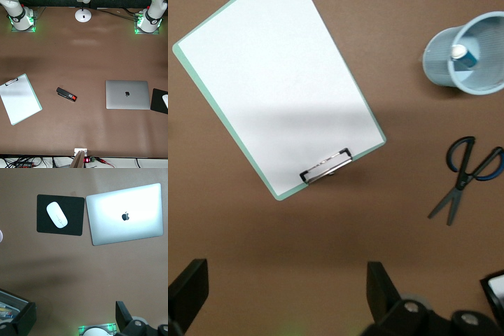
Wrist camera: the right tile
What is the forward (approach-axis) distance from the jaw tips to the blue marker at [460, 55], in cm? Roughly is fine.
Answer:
15 cm
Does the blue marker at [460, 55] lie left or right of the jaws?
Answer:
right
